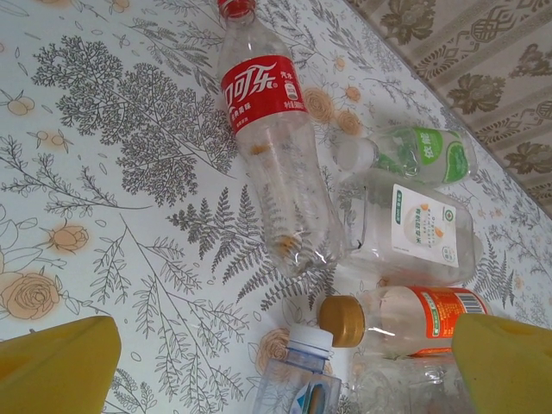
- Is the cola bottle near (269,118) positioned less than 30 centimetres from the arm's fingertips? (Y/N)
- Y
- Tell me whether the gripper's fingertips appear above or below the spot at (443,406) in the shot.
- above
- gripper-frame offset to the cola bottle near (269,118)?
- 0.9 centimetres left, then 2.3 centimetres up, then 17.9 centimetres forward
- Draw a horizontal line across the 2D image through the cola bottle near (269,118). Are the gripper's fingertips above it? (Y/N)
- N
